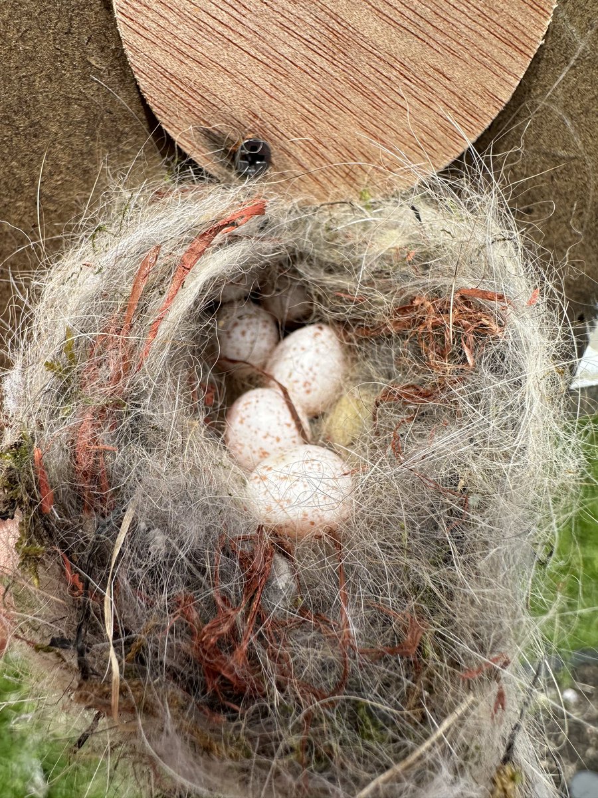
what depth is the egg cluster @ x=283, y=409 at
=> Approx. 6.2 in.
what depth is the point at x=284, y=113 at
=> Approx. 5.9 in.
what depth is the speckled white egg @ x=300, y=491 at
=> Approx. 5.7 in.
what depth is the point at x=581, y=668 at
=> Approx. 5.6 in.
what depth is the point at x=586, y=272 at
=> Approx. 6.3 in.
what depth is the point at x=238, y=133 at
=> Approx. 6.0 in.
